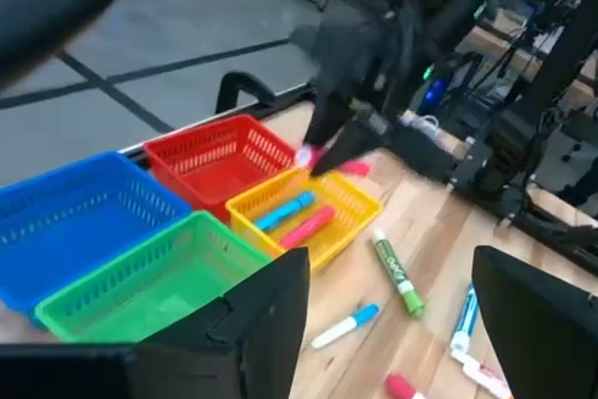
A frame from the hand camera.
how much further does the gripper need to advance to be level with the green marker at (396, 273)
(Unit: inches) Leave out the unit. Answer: 12.3
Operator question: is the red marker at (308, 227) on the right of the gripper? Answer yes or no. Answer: No
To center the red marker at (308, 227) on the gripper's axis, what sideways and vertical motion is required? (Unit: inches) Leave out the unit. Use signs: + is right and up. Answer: (-2.8, -5.4)
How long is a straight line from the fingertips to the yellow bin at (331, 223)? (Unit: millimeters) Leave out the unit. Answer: 402
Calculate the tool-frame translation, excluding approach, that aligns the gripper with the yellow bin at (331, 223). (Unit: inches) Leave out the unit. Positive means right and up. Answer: (-1.9, -5.9)
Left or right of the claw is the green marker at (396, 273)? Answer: right
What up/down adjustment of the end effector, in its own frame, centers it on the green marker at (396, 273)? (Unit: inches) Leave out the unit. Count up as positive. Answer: -7.4
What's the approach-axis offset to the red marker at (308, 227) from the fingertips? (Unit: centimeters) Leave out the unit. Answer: 33.1
